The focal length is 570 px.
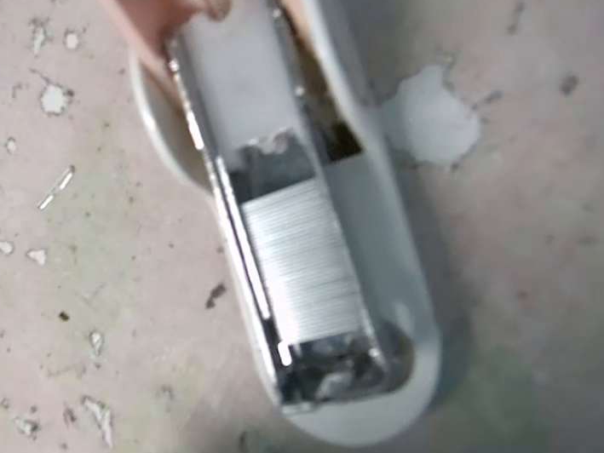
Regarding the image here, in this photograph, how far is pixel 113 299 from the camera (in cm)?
10.9

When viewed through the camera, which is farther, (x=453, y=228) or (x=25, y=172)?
(x=25, y=172)

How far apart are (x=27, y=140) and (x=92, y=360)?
0.046 m

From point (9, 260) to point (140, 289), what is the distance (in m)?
0.035

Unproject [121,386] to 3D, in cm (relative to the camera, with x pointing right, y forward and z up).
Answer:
(-3.6, 11.0, -3.0)

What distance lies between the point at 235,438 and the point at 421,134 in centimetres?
5.7

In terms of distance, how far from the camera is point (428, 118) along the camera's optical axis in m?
0.092

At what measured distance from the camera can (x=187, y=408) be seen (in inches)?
4.16

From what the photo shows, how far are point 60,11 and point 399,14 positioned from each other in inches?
2.63

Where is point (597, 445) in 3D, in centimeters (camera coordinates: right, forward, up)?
(3.7, 8.8, -2.7)

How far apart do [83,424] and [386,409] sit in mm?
61

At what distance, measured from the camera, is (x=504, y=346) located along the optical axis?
0.297 feet

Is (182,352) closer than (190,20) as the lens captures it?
No

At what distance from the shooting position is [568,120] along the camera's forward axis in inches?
3.44

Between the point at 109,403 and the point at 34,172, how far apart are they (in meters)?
0.048

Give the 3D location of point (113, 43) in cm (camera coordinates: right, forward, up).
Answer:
(-3.7, 10.7, 3.4)

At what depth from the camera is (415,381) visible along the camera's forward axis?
91 millimetres

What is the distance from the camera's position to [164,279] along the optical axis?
4.17 inches

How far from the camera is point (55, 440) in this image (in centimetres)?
11.5

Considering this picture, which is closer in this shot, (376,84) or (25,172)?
(376,84)

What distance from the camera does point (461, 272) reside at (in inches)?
3.61
